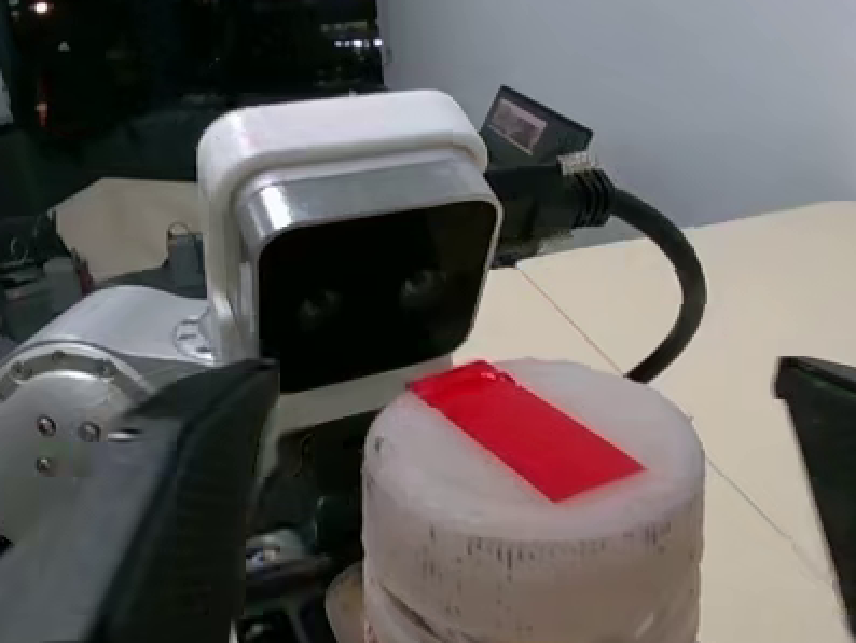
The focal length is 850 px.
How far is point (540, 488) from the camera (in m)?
0.090
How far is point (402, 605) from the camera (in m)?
0.094
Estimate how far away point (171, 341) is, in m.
0.237
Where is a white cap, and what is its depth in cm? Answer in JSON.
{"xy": [535, 611], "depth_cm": 8.6}
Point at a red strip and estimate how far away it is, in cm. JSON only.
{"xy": [535, 439], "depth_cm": 10.0}
